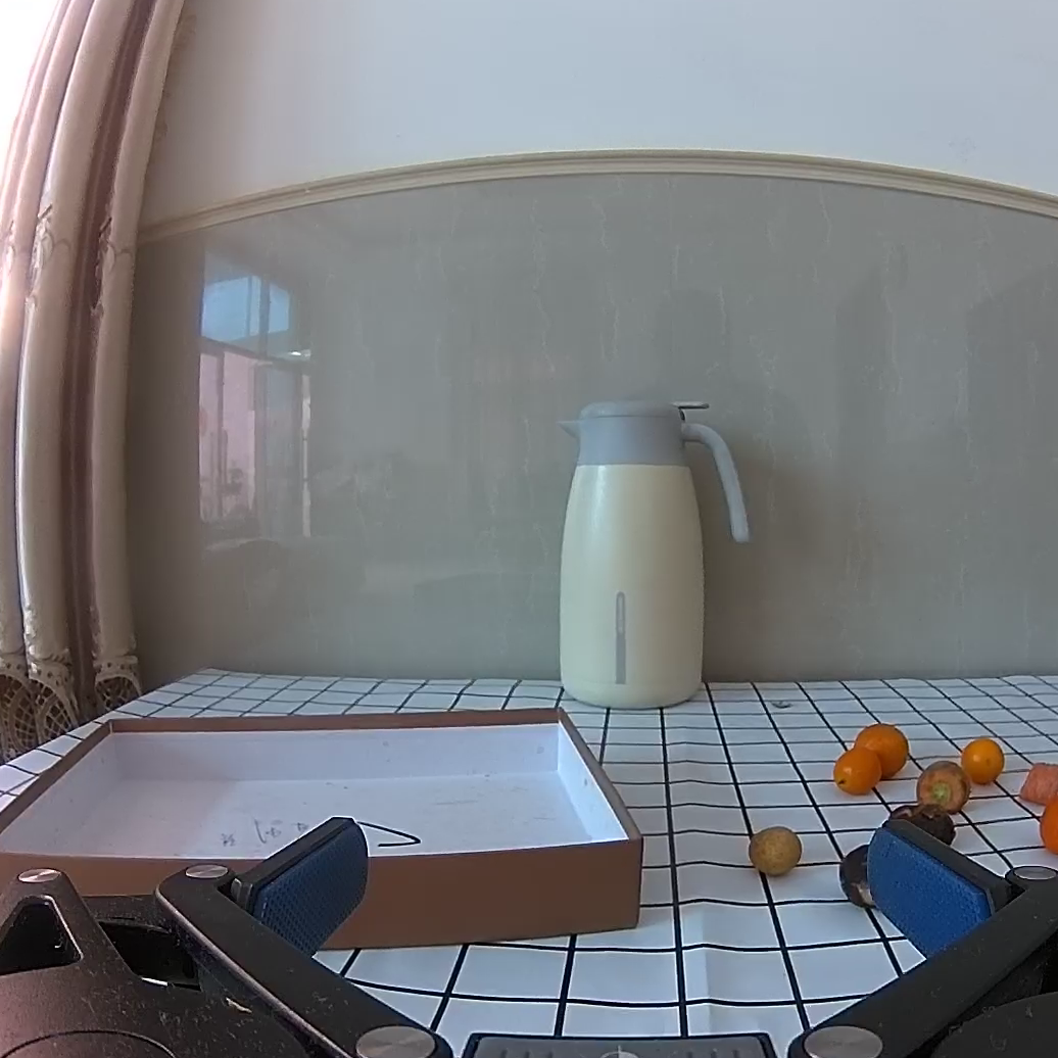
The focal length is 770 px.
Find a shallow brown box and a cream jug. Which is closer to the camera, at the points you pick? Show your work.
Shallow brown box: at (549, 852), depth ≈ 32.4 cm
Cream jug: at (634, 575), depth ≈ 66.6 cm
Compare the depths: 32.4 < 66.6
Answer: shallow brown box
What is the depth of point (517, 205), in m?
0.726
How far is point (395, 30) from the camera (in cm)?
69.2
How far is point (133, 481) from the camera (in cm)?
78.7
